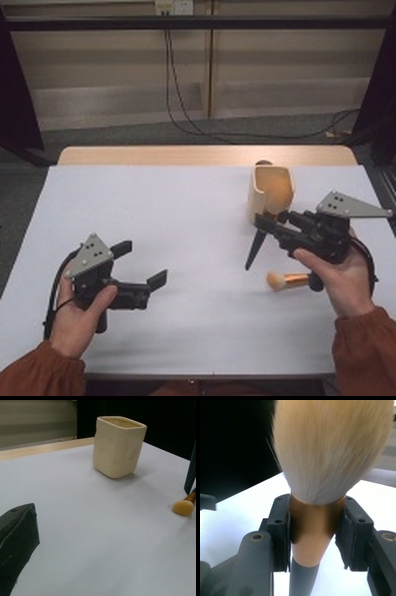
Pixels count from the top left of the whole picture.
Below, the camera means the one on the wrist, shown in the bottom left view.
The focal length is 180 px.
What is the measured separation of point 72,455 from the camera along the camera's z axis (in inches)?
17.72

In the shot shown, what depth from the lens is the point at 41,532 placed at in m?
0.237

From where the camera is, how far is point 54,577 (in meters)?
0.189

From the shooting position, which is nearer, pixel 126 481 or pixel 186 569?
pixel 186 569

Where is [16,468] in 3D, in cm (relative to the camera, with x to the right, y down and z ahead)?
(-16.5, -6.0, 36.4)

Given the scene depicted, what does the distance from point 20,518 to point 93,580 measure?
0.466ft

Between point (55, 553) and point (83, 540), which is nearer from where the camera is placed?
point (55, 553)

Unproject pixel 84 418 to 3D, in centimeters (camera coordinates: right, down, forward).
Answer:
(-10.3, -61.3, 136.7)

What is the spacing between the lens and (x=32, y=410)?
4.751 feet

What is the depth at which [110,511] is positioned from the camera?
0.290 m

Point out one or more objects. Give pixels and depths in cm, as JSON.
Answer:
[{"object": "small brush", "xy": [188, 505], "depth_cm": 30.0}, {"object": "cup", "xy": [118, 446], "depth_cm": 33.2}]

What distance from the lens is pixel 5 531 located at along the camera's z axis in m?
0.067

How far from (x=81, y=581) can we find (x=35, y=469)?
10.31 inches

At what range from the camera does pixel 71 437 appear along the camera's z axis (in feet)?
6.128

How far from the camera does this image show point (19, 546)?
7.5 cm

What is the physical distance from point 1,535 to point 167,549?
227mm

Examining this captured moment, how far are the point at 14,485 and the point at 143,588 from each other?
10.30 inches

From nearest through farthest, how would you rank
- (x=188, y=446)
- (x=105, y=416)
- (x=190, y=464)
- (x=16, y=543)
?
(x=16, y=543), (x=190, y=464), (x=188, y=446), (x=105, y=416)
